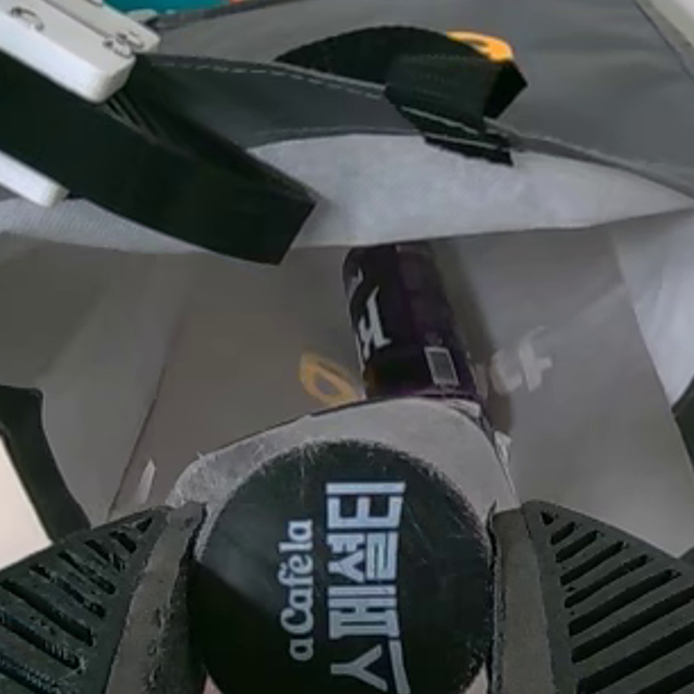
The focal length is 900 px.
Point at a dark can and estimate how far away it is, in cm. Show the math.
Position in the image: (413, 352)
Edges: (356, 335), (452, 316)
Apparent size = √((452 − 356)² + (335 − 316)²) = 98 px
True size ≈ 5.0 cm
Depth = focal length × true size / apparent size = 900 × 5.0 / 98 = 45.9 cm
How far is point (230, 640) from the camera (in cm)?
11.1
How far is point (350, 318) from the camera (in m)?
0.496
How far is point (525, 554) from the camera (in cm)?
10.7
